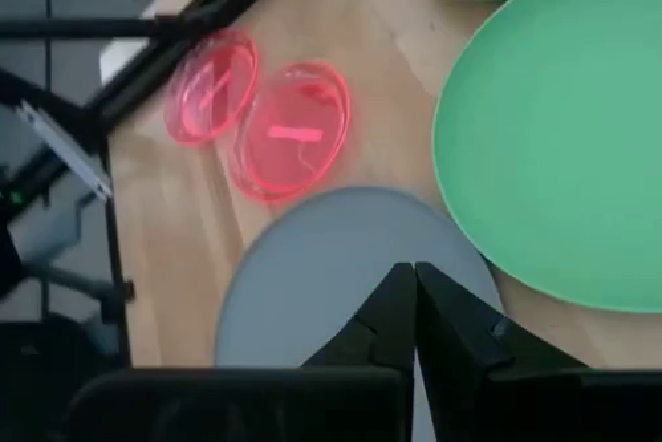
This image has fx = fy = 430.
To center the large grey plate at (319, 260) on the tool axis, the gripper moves 5.4 centimetres left and 12.1 centimetres down.
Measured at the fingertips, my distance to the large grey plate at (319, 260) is 27.3 centimetres.
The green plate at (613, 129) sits 24.8 centimetres from the gripper's fingertips.
